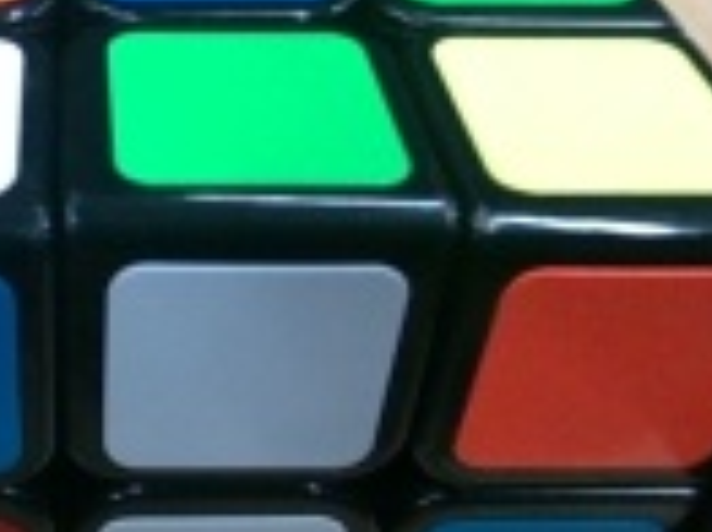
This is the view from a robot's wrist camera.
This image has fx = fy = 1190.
How far is pixel 187,453 from where the picture was taken in centimeters? Digits only. -> 7
How far is the cube at pixel 241,344 from where the picture was taken in centimeters? Digits only. -> 7
How far is pixel 51,19 from where the picture was taken in centimeters? Digits only. -> 7
How far is pixel 187,523 from where the picture was taken in centimeters? Digits only. -> 8
How far is pixel 51,333 from where the picture was taken in centimeters? Digits only. -> 7
How far is pixel 111,328 from where the picture was taken in centimeters? Digits only. -> 7
So how far away from us is pixel 654,100 in this picture in centimeters? Digits only. -> 8
Give the depth of pixel 46,366 relative to the camera. [centimeters] Digits only. -> 7
